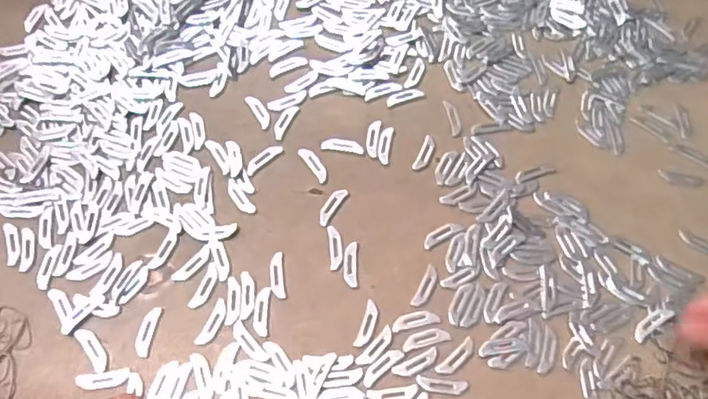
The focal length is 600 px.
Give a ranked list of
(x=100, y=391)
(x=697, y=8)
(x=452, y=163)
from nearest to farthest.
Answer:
1. (x=100, y=391)
2. (x=452, y=163)
3. (x=697, y=8)

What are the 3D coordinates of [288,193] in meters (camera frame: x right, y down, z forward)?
(-0.052, -0.004, 0.472)

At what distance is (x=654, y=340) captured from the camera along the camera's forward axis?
0.43m

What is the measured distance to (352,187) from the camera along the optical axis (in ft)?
1.56

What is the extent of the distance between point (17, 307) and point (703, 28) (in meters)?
0.63

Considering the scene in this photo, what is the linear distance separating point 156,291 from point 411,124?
0.24m

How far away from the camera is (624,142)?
50.6 cm

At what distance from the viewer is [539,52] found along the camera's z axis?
1.795ft

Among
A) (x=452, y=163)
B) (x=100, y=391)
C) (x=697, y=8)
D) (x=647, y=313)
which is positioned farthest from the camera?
(x=697, y=8)

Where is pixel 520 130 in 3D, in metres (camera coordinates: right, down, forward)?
(0.140, -0.058, 0.509)

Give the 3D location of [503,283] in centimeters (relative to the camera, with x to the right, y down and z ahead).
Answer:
(11.1, 6.3, 44.5)

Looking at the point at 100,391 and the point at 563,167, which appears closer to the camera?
the point at 100,391

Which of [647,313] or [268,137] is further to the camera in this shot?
[268,137]

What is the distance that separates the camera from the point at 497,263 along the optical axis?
452mm

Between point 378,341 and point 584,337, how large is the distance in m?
0.15

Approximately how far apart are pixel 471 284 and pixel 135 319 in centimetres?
24.6

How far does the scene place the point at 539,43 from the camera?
55.1 cm

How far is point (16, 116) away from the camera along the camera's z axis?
1.595 feet

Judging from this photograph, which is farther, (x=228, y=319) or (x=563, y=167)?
(x=563, y=167)

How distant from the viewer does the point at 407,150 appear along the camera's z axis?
1.618 feet

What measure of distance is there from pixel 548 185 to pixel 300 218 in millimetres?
200

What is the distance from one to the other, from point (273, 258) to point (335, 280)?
49 mm

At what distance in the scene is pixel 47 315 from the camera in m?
0.42
